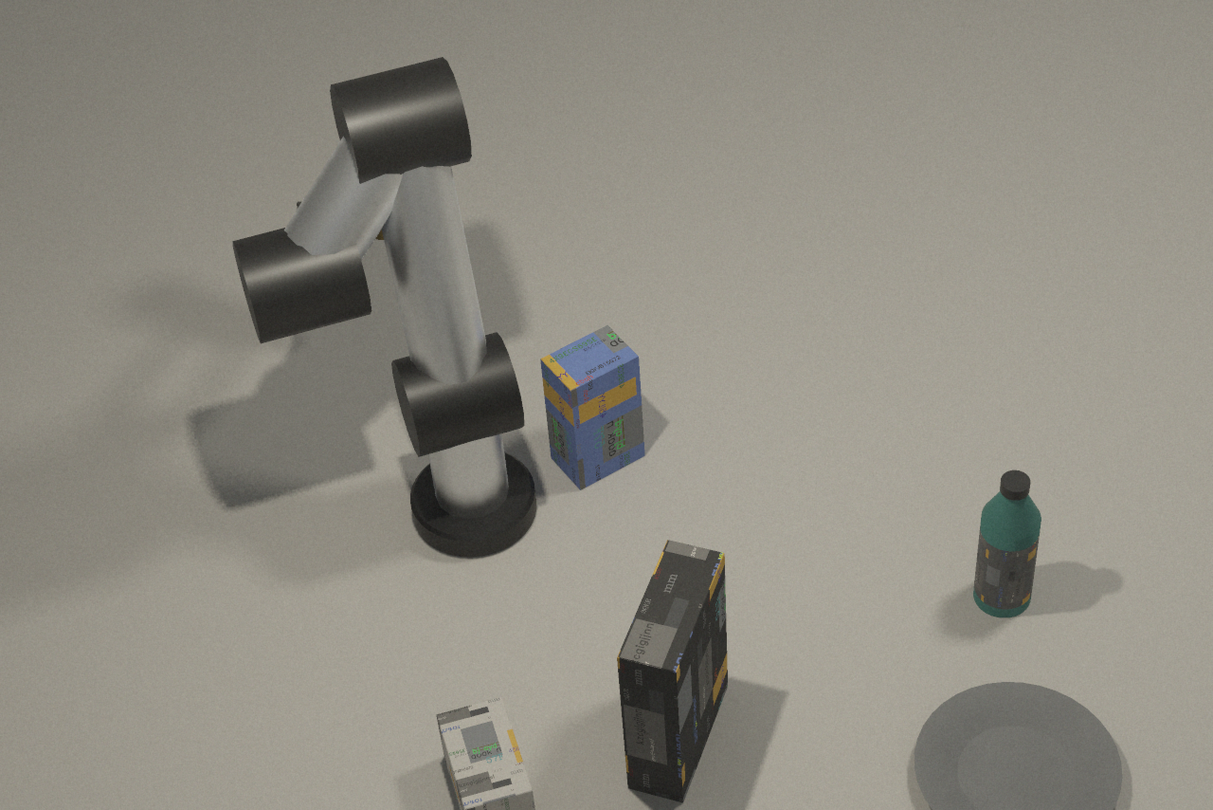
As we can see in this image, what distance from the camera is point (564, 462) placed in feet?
8.222

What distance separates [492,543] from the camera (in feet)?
7.967

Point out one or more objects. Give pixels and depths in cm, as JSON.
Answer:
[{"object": "box", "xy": [593, 407], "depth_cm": 242.5}]

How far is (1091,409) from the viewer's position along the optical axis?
2.547 m

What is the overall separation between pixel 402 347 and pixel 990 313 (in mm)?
717

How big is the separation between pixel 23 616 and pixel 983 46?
1.499 metres

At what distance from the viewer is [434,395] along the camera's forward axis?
2294mm

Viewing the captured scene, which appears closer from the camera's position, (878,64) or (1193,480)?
(1193,480)

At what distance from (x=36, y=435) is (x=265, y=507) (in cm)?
31.5

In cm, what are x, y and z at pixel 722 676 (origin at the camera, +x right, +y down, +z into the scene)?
(12.0, 28.0, 226.3)

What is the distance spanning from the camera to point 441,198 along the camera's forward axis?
221.1 centimetres

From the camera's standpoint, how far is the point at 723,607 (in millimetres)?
2194

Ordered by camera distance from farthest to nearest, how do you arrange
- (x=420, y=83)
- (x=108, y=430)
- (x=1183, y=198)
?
1. (x=1183, y=198)
2. (x=108, y=430)
3. (x=420, y=83)

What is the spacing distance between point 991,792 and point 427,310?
748 millimetres

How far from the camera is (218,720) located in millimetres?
2307

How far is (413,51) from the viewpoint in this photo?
10.148ft

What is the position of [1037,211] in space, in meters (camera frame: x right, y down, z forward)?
(0.547, -0.245, 2.788)
